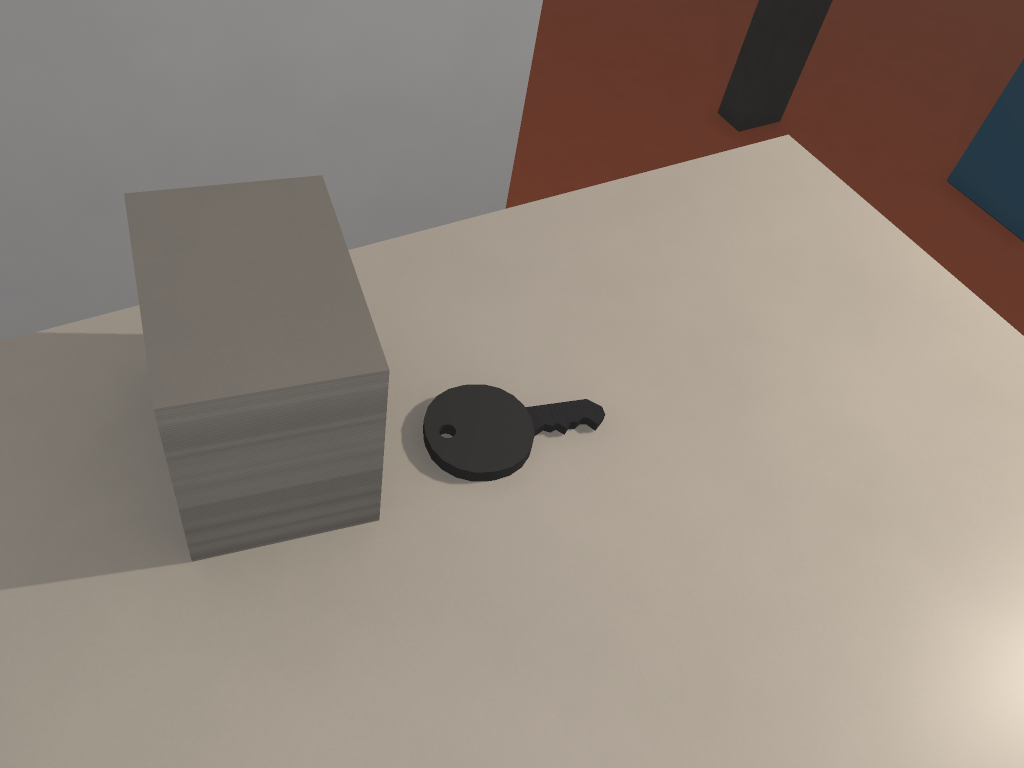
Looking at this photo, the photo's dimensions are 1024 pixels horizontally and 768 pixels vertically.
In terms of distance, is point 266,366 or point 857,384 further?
point 857,384

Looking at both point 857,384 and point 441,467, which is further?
point 857,384

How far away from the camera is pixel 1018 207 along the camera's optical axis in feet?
5.886

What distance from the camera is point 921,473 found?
22.5 centimetres

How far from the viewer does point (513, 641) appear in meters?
0.180

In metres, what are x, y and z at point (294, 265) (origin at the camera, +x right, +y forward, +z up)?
(-0.041, 0.169, 0.022)

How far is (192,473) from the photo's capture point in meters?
0.159

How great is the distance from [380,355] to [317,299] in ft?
0.058

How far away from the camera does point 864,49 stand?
2.254m

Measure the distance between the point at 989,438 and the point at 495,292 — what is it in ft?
0.450

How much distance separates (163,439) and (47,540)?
0.167 ft

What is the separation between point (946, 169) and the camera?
6.383ft

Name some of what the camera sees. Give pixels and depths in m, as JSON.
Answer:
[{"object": "key", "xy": [494, 429], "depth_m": 0.210}]

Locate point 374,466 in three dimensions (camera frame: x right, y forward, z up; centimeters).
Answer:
(-2.7, 17.7, -1.6)

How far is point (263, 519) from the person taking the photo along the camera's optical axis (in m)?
0.178

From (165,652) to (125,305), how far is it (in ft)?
1.036

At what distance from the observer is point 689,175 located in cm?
29.4

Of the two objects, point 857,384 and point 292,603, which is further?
point 857,384
